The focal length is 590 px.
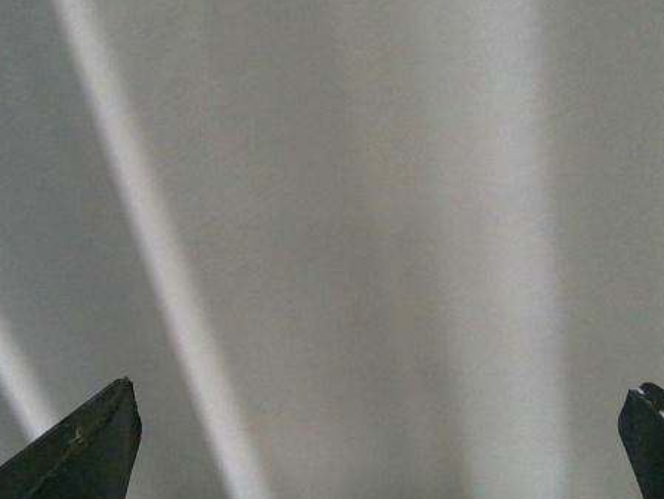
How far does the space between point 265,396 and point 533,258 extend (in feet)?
0.50

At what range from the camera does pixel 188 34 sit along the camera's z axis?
0.23 metres

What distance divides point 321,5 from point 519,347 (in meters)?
0.17

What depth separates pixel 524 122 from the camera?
21.9 centimetres

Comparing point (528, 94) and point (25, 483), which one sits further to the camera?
point (528, 94)

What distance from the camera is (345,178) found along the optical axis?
0.28m

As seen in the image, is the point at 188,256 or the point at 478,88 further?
the point at 188,256

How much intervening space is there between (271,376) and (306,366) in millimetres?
19

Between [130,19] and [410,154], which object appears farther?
[410,154]

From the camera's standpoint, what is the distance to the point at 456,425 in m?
0.33

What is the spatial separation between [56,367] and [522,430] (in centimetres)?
26.5

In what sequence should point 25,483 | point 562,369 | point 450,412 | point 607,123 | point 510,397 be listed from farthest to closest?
point 450,412 > point 510,397 > point 562,369 > point 607,123 > point 25,483

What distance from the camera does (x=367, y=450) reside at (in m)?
0.34

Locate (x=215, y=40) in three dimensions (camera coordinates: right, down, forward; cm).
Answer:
(-4.7, -8.4, 23.8)

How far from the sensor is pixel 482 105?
233mm

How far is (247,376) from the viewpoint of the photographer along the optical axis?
0.30 m

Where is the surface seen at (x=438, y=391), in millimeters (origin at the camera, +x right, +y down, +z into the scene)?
(58, 78, 320)

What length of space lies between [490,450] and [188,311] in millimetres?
181

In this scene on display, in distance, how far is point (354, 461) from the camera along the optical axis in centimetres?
34.4

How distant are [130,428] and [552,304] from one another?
196 mm

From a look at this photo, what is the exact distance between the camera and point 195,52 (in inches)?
9.32

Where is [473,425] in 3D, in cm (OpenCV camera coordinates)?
(7.8, 9.7, 32.3)

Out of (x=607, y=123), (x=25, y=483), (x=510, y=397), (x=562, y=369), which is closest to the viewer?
(x=25, y=483)
